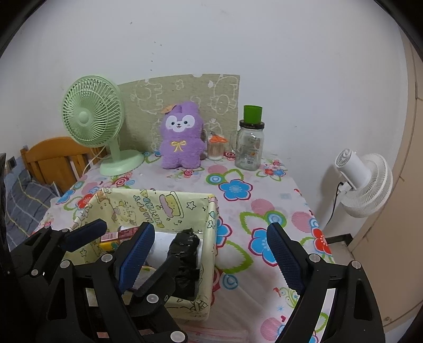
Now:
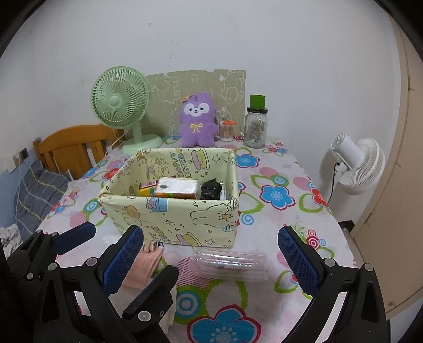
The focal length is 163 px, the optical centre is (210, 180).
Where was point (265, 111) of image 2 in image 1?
[261, 126]
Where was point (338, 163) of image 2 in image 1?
[342, 183]
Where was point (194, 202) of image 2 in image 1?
hidden
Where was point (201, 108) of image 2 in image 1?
[185, 122]
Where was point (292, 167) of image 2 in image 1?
[292, 197]
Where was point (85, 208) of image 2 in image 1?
hidden
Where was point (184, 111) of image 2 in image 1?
[165, 125]
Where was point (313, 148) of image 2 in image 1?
[314, 164]
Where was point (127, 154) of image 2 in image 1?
[103, 175]
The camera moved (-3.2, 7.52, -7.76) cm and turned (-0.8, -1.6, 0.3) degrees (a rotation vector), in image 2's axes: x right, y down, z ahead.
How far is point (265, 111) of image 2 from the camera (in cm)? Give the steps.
In image 1: (261, 126)
Lens distortion: too large to triangulate
Depth by eye ≈ 48.1 cm
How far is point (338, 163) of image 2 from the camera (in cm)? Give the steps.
In image 1: (342, 183)
Lens distortion: too large to triangulate
Depth by eye ≈ 55.0 cm
